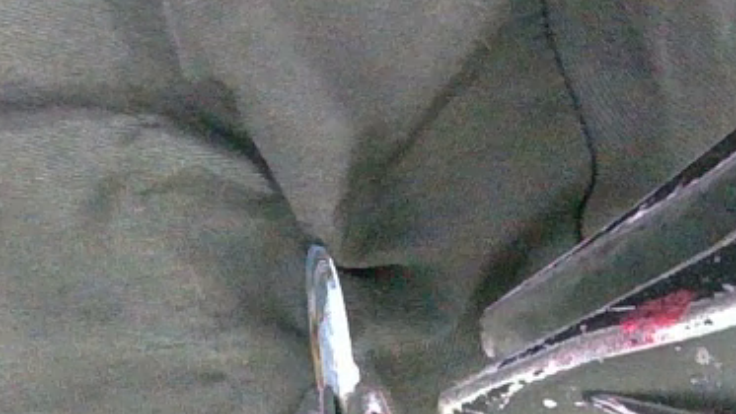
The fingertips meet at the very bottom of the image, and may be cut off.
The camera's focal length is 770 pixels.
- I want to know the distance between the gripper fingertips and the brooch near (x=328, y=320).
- About 0.018 m.
